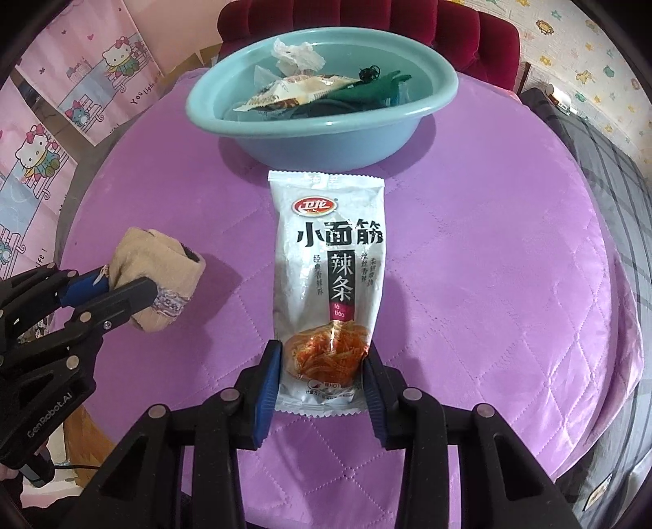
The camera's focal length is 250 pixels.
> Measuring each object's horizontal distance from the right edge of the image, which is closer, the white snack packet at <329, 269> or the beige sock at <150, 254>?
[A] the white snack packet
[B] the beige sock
A
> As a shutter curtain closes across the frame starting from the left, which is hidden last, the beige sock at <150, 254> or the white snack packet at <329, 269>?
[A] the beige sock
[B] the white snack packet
B
